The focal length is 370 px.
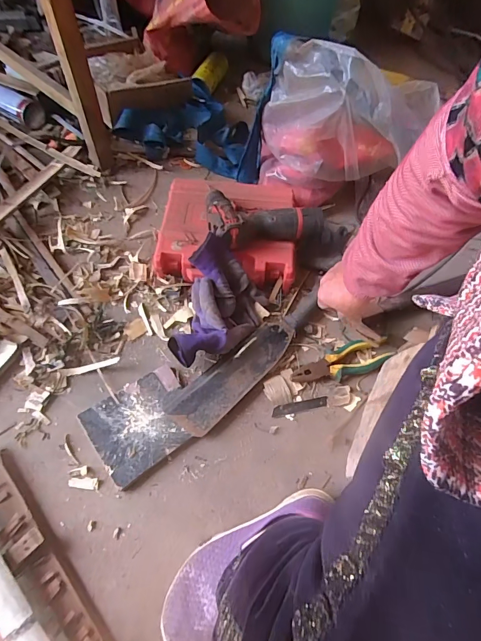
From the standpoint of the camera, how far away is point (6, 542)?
0.468m

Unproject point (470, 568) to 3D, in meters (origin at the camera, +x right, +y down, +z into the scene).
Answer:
(0.091, 0.098, 0.147)

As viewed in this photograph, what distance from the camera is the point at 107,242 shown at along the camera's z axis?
0.758 metres

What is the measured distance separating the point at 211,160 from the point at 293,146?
260 millimetres

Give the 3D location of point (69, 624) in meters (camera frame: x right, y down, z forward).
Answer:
(-0.199, 0.353, 0.429)

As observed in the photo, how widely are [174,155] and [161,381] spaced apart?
0.612m

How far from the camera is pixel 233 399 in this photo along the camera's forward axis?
0.587 meters

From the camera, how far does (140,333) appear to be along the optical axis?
65.2cm

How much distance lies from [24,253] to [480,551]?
2.611ft

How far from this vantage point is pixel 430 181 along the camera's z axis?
0.306 meters

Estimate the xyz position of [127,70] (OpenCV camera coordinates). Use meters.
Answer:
(-0.310, -0.680, 1.026)

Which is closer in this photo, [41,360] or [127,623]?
[127,623]

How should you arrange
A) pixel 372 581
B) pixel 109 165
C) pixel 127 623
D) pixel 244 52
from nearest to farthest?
pixel 372 581 → pixel 127 623 → pixel 109 165 → pixel 244 52

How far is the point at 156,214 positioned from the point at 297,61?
0.394 metres

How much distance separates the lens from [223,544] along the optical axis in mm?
465

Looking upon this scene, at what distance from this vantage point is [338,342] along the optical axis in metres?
0.670

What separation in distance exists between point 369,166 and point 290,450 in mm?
568

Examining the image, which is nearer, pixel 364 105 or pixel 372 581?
pixel 372 581

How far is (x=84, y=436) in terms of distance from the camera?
561 millimetres

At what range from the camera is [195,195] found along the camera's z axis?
2.474ft

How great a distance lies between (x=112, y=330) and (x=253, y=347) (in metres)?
0.244

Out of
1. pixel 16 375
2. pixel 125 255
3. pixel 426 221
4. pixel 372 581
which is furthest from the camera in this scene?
pixel 125 255

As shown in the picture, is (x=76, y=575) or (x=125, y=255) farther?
(x=125, y=255)
